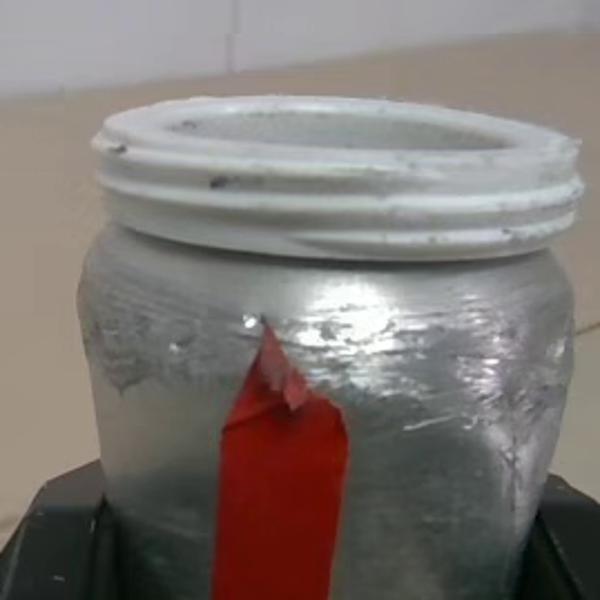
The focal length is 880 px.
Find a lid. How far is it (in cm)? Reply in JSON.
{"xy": [275, 175], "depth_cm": 6.2}
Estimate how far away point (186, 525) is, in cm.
7.1
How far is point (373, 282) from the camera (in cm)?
6.4
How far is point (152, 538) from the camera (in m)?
0.074
